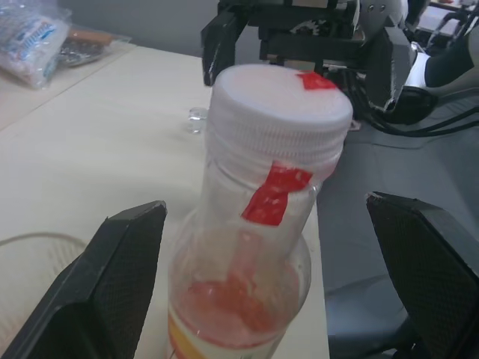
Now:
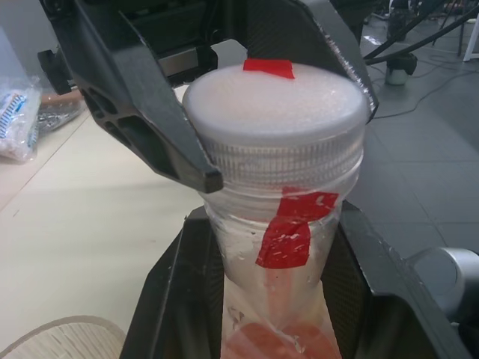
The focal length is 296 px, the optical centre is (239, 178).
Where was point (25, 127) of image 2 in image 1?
[46, 56]
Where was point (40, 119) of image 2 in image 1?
[61, 52]
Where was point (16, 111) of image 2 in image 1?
[41, 37]
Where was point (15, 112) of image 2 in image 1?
[40, 39]
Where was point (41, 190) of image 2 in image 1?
[47, 120]
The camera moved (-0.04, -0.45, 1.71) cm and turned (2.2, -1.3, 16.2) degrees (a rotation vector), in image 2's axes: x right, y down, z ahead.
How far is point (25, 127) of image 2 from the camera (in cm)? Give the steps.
In image 1: (46, 56)
Lens distortion: small
Without the rotation = (46, 56) rotated by (-2.2, 1.3, -16.2) degrees = (34, 127)
Shift in x = 34 - 25 = 9 px, too small to triangulate
Depth ~ 42.5 cm
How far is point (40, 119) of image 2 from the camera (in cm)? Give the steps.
In image 1: (61, 52)
Lens distortion: small
Without the rotation = (61, 52) rotated by (-2.2, 1.3, -16.2) degrees = (46, 119)
Shift in x = 46 - 40 = 6 px, too small to triangulate
Depth ~ 47.8 cm
